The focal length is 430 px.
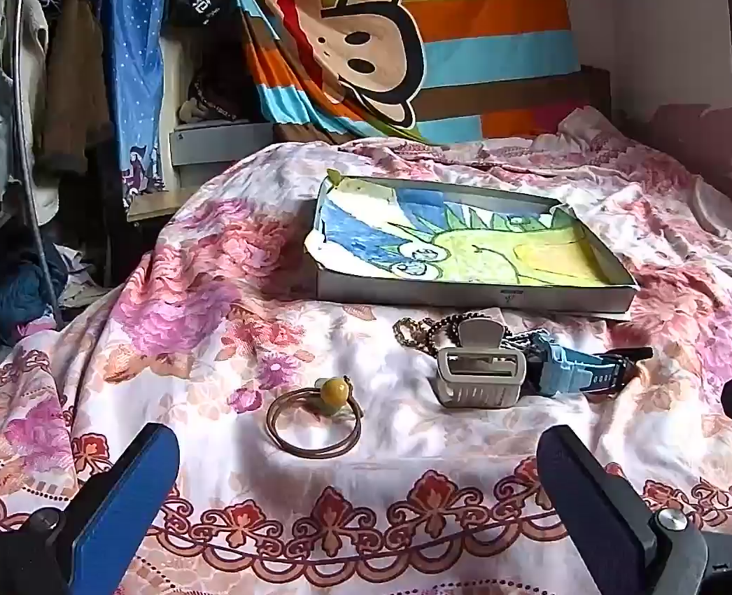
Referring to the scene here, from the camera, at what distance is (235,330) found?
32.3 cm

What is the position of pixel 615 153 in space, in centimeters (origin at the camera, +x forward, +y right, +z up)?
(137.3, 94.7, 54.8)

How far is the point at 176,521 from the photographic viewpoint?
184 mm

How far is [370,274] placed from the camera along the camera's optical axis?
43.2 centimetres

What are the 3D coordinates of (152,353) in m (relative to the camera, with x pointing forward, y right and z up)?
(0.302, -0.165, -0.042)

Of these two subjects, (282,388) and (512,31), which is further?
(512,31)

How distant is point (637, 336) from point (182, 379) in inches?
15.86

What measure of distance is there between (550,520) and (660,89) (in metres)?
1.962

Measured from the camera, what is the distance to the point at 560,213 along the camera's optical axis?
1.873 feet

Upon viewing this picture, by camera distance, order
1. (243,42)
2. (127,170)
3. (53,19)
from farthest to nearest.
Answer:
(243,42) > (127,170) > (53,19)

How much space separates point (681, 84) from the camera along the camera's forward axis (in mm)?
1218

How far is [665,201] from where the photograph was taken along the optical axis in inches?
38.93

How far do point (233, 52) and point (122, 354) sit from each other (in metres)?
1.464

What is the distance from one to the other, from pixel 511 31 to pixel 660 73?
0.691 meters

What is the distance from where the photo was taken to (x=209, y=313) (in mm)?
356

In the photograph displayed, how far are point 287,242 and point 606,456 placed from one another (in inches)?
16.13

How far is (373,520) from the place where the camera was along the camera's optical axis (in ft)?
0.589

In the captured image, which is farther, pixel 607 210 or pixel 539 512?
pixel 607 210

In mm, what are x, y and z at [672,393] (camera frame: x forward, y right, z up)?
(258, 231, -70)

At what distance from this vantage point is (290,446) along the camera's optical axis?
0.235 m

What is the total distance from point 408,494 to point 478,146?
152.8cm

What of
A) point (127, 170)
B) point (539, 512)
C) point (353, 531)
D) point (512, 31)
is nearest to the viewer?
point (539, 512)

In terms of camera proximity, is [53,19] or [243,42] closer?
[53,19]
